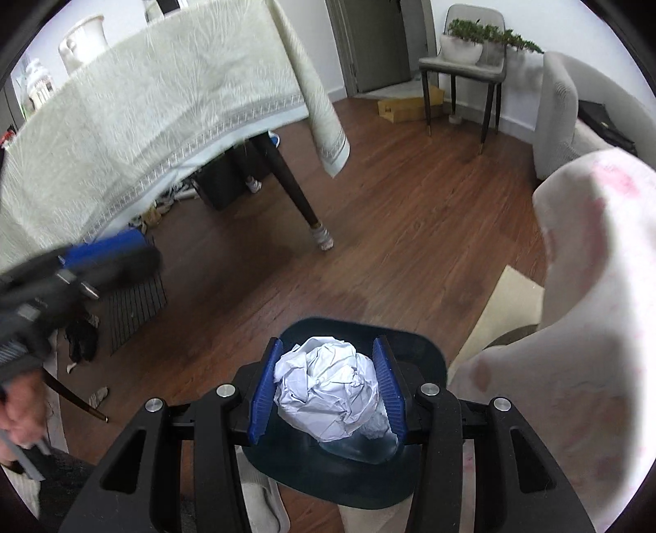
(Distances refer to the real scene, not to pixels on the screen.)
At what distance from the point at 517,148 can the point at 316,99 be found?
1.260 meters

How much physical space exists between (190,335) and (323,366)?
29.44 inches

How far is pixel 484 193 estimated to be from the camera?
0.789 meters

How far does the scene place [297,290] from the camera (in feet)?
2.339

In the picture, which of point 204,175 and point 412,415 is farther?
point 204,175

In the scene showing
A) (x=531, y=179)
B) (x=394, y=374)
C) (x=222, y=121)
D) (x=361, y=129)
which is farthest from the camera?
(x=361, y=129)

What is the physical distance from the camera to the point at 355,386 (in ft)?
0.314

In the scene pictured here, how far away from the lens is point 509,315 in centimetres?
52.2

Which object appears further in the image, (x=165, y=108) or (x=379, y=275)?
(x=379, y=275)

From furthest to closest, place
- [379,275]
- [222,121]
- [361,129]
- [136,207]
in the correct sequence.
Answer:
[361,129], [379,275], [222,121], [136,207]

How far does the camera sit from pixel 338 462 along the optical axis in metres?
0.413

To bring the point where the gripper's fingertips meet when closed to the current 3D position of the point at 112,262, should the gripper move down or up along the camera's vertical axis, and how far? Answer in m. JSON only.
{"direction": "up", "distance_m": 0.042}

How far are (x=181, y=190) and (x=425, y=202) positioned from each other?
129.1cm

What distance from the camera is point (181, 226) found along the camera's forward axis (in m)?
1.063

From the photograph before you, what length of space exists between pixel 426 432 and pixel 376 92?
238.3 cm

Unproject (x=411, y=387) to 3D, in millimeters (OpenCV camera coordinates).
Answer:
(30, 39, 79)

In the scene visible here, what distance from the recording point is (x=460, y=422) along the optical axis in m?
0.057

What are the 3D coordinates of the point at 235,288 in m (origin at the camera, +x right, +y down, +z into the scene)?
(-0.291, 0.038, 0.765)

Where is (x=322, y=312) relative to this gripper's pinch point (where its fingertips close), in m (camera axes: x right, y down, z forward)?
(-0.014, 0.057, 0.526)

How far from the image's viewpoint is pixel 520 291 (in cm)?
54.7

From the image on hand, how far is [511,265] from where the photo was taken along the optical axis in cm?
60.2

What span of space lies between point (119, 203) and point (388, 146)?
114.7 centimetres

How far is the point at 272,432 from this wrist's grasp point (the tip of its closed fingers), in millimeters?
302

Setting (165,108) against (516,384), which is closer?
(516,384)

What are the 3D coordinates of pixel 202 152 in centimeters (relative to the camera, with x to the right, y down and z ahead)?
(-20.1, -20.0, 33.6)

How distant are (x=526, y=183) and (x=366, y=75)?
5.689ft

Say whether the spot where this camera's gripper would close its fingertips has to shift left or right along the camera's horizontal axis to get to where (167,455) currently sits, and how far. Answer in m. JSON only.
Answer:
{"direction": "left", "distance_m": 0.048}
